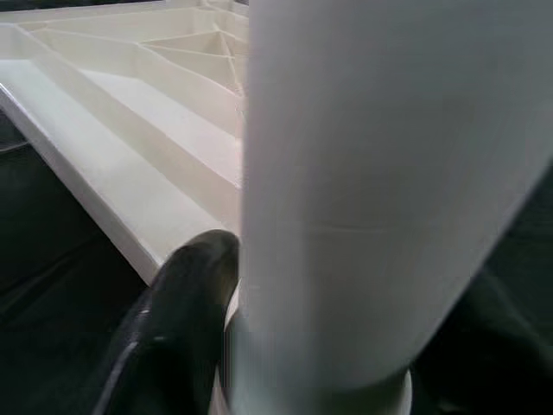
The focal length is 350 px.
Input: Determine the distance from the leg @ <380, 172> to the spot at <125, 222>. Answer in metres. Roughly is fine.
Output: 0.12 metres
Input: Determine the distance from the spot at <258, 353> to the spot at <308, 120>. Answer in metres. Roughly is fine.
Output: 0.04 metres
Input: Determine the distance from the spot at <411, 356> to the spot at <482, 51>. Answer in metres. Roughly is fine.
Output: 0.05 metres
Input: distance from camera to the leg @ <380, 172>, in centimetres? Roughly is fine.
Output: 5 centimetres
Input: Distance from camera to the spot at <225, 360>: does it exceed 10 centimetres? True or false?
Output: false
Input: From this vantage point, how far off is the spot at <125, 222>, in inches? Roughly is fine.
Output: 6 inches
